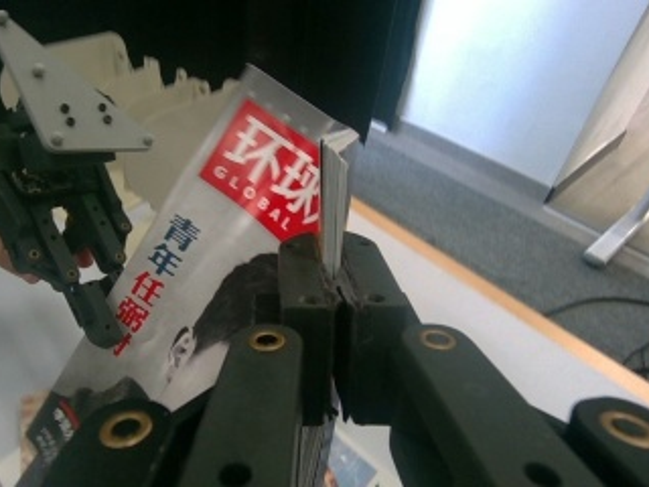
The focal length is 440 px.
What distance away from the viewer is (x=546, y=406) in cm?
38.2

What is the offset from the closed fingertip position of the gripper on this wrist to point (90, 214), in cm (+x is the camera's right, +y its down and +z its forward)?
(-14.5, -2.5, 15.0)

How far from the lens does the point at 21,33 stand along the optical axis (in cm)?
20.1

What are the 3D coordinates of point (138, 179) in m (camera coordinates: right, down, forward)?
(-0.158, -0.054, 0.362)

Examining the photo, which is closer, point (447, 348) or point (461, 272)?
point (447, 348)

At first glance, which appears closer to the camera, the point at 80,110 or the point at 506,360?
the point at 80,110

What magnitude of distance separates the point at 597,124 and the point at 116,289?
1.938 meters

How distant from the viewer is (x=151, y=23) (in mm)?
1168

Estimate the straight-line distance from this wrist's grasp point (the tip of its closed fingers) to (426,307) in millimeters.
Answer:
360

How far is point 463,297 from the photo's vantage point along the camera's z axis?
469 millimetres

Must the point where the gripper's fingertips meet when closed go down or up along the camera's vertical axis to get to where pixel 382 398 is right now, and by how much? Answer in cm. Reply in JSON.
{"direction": "down", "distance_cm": 2.2}

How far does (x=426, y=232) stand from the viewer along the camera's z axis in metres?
1.611

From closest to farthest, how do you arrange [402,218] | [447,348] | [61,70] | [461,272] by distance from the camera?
[447,348] < [61,70] < [461,272] < [402,218]

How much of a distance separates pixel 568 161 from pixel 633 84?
403 millimetres

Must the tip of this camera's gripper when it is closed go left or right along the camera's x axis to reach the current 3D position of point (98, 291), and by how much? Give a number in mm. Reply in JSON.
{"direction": "left", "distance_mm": 128}

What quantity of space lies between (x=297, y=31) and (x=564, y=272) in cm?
122.7

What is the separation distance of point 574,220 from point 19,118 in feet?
6.197

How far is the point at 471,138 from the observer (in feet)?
6.294

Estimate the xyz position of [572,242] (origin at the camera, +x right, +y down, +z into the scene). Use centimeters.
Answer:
(88.8, -0.4, 166.5)

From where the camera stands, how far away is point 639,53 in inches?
63.29

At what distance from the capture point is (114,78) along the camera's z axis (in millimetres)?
463

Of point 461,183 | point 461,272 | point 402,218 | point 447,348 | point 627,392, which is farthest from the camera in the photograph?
point 461,183

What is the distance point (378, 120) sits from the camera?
6.998 ft

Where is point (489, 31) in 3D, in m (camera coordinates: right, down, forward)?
(0.604, -0.782, 1.674)

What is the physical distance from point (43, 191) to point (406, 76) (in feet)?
6.369

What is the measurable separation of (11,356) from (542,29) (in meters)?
1.777
